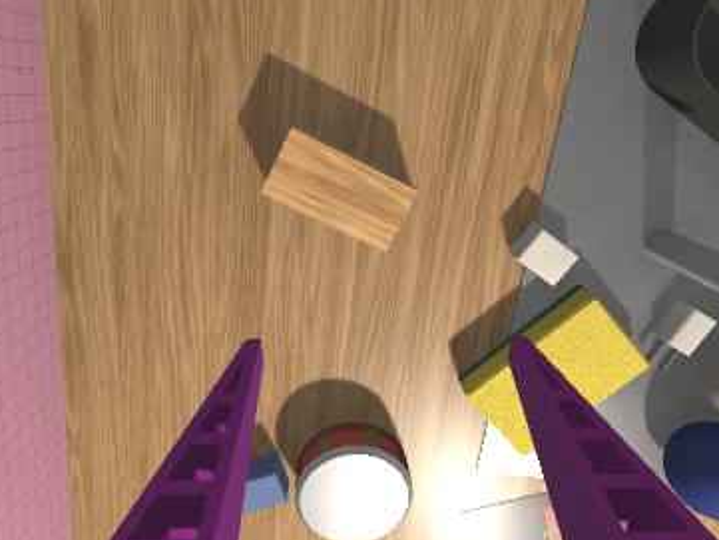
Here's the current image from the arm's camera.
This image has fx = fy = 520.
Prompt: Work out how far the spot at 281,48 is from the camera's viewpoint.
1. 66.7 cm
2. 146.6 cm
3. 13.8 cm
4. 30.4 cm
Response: 4. 30.4 cm

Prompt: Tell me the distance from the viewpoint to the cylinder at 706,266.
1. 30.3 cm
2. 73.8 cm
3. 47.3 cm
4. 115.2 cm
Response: 1. 30.3 cm

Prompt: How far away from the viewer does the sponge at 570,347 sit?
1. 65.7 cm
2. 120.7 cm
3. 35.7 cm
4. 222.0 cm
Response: 3. 35.7 cm

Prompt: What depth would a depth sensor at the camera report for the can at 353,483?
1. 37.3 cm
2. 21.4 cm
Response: 1. 37.3 cm

